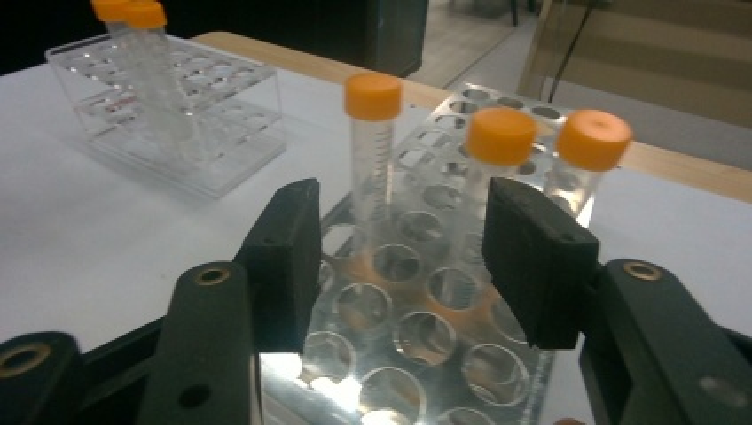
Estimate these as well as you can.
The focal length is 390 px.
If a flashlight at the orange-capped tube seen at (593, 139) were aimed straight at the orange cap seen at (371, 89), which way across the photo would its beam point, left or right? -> left
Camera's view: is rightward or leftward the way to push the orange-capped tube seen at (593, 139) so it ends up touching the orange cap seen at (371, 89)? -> leftward
